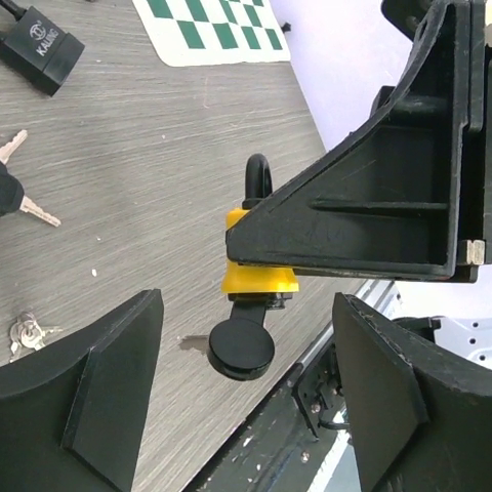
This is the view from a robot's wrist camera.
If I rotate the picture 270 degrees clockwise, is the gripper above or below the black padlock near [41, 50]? above
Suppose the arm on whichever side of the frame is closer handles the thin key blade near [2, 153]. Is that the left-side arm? yes
